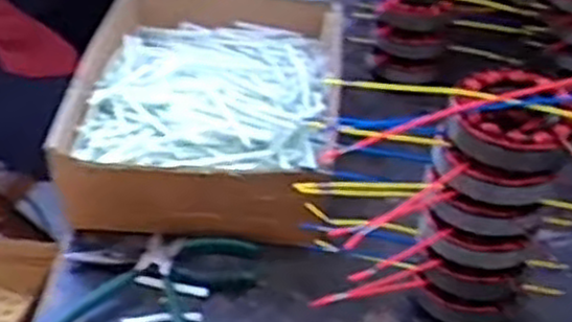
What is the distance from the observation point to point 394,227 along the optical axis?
640mm

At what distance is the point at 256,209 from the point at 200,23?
0.32 m

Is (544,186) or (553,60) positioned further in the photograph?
(553,60)

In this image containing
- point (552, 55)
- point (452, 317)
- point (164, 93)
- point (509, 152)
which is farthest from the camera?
point (552, 55)

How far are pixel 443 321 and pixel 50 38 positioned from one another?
652 mm

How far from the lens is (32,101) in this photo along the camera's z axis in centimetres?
107.9

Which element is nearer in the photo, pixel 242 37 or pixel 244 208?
pixel 244 208

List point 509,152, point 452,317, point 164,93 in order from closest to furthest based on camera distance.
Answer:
point 509,152
point 452,317
point 164,93

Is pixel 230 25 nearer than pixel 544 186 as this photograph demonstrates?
No

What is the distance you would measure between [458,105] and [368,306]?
0.635ft

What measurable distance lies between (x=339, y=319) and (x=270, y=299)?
60 millimetres

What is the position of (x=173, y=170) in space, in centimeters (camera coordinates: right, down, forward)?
(-9.2, 0.8, 67.0)

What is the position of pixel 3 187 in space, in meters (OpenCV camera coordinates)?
(-0.431, 0.041, 1.251)

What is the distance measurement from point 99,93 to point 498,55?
0.45 meters

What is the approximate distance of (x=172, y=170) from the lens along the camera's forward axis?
2.199 feet

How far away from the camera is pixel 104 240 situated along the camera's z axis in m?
0.70

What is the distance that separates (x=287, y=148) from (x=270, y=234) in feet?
0.25

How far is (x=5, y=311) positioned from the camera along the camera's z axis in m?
1.08

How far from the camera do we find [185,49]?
34.20 inches

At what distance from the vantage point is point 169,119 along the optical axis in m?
0.73

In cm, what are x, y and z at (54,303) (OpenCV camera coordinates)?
(-18.6, 11.5, 65.8)

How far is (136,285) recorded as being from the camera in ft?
2.21

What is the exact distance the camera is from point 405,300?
0.66 meters
